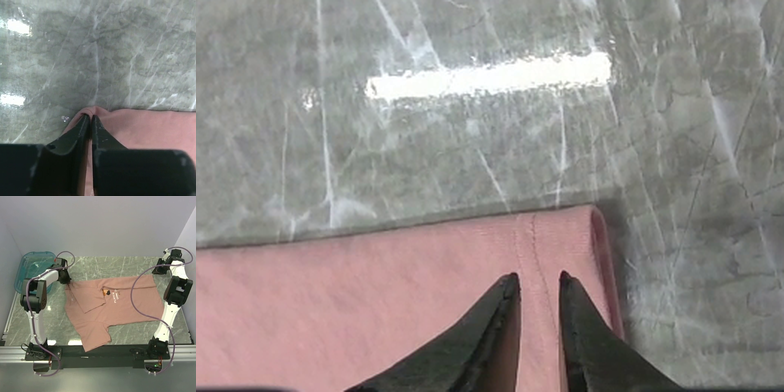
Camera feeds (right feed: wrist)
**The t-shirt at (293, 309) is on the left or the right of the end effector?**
Left

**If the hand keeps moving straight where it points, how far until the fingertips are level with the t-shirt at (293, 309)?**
4.4 centimetres

